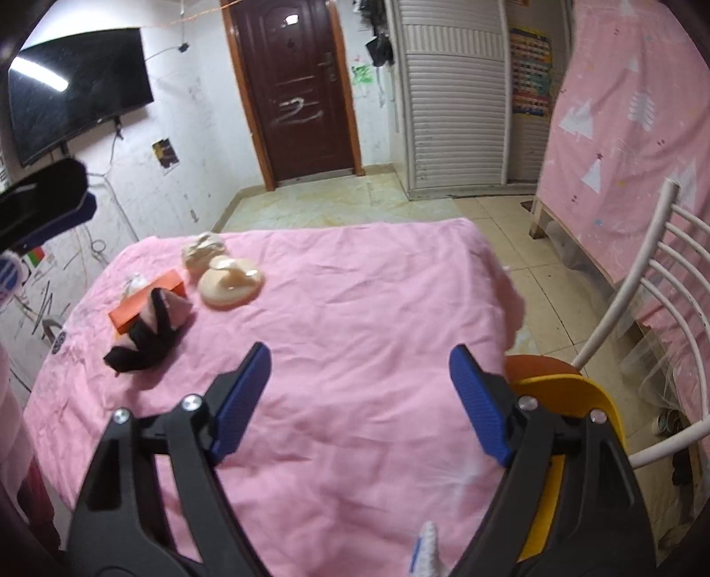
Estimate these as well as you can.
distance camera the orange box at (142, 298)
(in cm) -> 20.5 cm
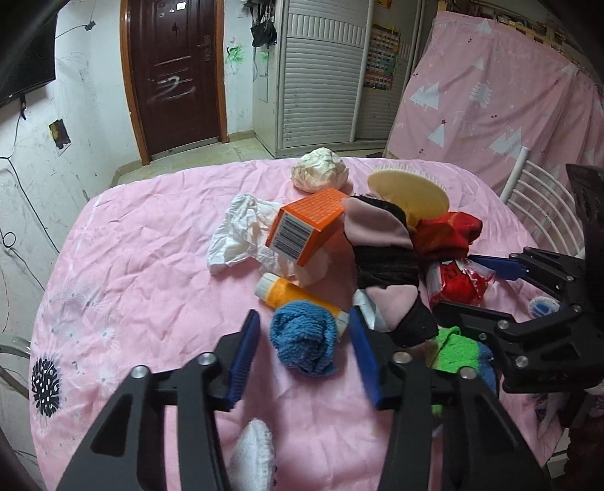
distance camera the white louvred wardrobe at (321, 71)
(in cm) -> 134.4 cm
